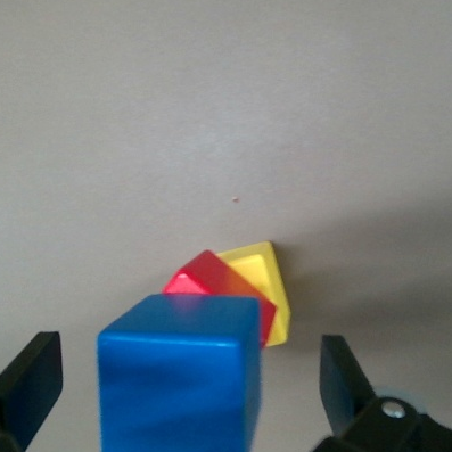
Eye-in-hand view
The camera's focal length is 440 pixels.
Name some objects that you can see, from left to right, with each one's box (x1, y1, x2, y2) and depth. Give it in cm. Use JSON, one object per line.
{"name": "red block", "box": [163, 250, 277, 347], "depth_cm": 21.0}
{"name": "yellow block", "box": [217, 241, 290, 346], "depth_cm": 23.6}

